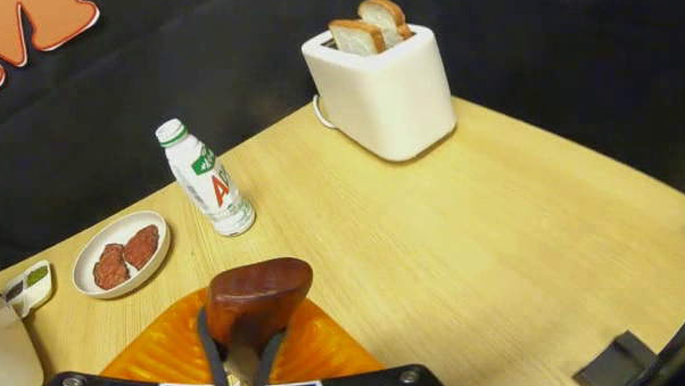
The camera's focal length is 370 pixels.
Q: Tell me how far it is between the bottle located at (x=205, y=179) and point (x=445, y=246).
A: 29.6 cm.
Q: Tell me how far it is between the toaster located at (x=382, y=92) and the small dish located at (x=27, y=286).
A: 76.2 cm.
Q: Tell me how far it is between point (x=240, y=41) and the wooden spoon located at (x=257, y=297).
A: 69.4 cm.
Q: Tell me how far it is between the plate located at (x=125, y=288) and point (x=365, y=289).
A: 33.8 cm.
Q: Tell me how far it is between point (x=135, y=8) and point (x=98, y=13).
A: 7.7 cm.
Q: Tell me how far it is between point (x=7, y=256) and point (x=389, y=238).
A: 99.4 cm.
